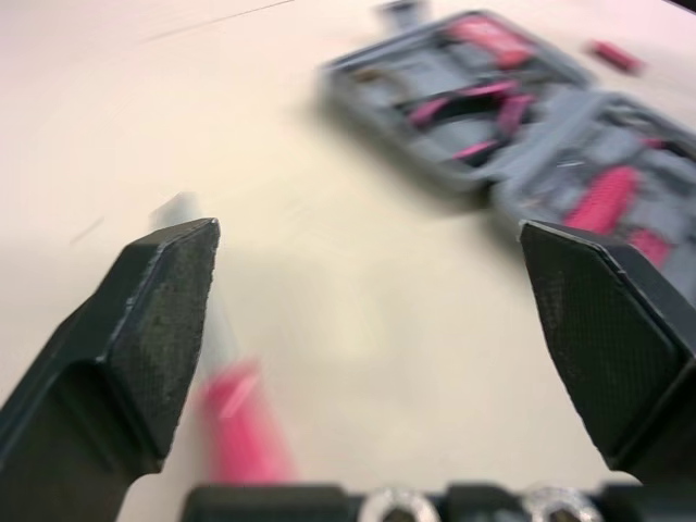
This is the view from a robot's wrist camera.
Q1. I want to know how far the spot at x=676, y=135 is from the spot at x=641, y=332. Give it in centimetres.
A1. 31.8

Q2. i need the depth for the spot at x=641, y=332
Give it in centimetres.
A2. 6.0

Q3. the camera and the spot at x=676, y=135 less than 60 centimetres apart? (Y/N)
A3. Y.

